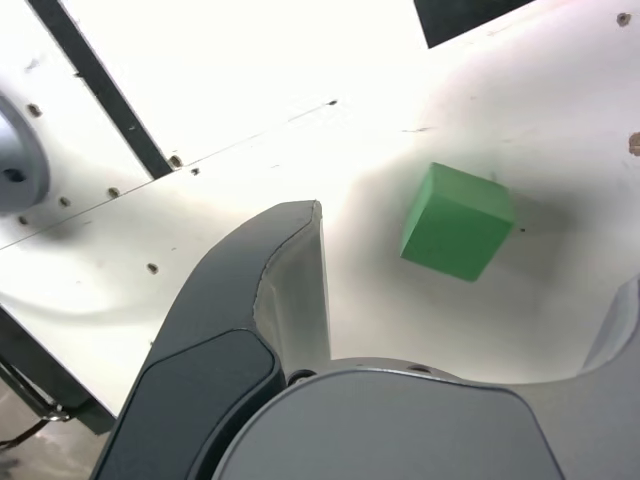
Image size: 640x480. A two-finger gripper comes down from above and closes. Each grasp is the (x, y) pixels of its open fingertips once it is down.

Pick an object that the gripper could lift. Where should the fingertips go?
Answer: [[393, 161], [508, 255]]

